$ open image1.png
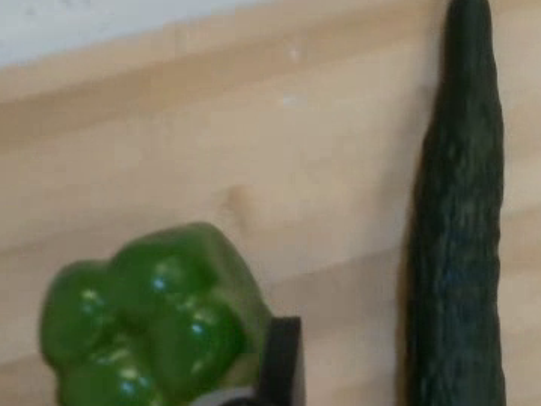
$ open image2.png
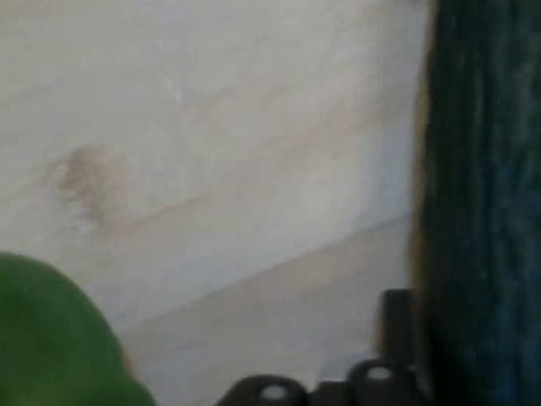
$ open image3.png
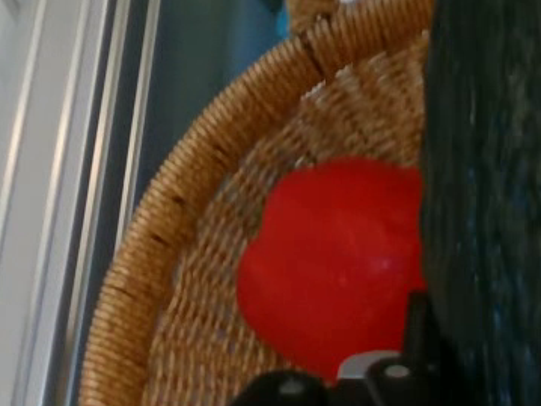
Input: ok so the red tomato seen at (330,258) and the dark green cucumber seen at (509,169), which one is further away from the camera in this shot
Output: The red tomato sits farther back.
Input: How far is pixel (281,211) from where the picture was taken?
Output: The camera is 0.292 metres from pixel (281,211).
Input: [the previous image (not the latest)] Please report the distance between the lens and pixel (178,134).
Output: The depth is 0.232 metres.
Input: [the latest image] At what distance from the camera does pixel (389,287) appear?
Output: Looks like 0.267 metres.
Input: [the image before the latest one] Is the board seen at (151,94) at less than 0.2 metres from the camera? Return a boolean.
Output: False
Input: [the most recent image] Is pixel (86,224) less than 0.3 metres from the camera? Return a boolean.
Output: False
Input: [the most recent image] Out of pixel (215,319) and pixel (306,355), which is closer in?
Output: Pixel (306,355) is closer.
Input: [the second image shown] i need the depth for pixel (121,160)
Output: That's 0.232 metres.
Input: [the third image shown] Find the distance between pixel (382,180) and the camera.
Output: Looks like 0.285 metres.
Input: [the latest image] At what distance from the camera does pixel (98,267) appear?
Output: About 0.429 metres.
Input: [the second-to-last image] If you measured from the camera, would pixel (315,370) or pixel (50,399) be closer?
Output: Going with pixel (50,399).
